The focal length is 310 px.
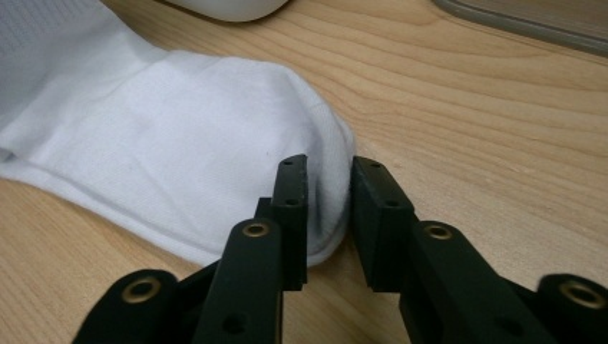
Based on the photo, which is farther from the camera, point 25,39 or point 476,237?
point 25,39

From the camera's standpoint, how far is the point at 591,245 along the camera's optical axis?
0.101 meters

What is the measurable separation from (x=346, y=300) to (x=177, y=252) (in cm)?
5.7

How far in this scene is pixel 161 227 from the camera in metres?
0.104

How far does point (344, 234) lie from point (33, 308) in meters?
0.119

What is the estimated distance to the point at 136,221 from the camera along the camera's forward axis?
0.108 meters

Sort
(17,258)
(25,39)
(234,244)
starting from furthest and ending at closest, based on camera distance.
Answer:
(25,39)
(17,258)
(234,244)

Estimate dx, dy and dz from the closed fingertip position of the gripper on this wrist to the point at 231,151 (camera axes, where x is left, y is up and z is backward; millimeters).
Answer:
(37, 15, -9)

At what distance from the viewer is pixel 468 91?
134mm

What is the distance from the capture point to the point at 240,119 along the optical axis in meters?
0.134

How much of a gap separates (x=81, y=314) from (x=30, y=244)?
0.137 feet

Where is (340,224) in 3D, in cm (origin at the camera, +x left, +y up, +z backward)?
(-1.1, -1.6, -9.4)

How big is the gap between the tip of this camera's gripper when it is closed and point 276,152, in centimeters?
2.4

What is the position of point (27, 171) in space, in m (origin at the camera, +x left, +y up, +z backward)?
(0.120, 0.000, -0.134)

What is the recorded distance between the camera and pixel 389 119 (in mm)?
133

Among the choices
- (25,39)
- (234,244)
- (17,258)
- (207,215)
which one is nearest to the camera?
(234,244)

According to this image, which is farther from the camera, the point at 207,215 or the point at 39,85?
the point at 39,85

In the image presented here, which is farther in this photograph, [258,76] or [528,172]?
[258,76]

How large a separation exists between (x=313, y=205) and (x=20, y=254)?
124mm

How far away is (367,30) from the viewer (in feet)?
0.521

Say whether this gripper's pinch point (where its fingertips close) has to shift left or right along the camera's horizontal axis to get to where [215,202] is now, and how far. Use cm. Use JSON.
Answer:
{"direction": "left", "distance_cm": 3.9}

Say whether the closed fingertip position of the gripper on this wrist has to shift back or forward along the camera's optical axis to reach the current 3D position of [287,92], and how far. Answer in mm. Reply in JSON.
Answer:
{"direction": "forward", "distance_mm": 29}

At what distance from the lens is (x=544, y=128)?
122 millimetres

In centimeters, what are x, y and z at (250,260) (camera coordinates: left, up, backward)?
(1.0, -1.7, -6.0)

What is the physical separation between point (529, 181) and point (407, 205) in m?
0.072

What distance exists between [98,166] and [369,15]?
0.487 feet

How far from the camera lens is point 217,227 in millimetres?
102
